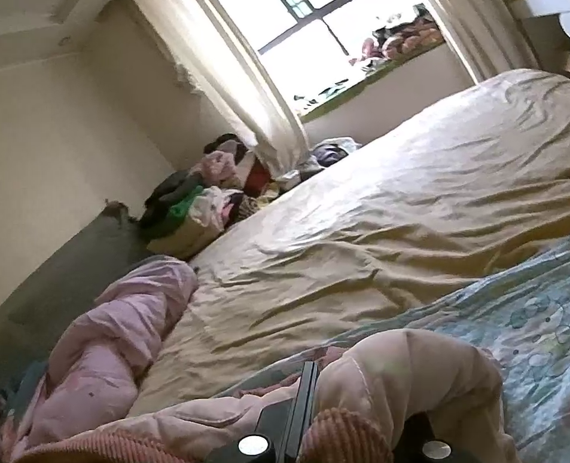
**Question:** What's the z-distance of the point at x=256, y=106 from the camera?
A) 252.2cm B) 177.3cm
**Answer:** A

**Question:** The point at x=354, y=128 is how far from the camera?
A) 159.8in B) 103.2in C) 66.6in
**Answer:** B

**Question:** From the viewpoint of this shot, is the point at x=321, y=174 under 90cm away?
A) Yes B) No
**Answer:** B

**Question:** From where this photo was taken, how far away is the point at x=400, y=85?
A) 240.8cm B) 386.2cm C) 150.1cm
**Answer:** A

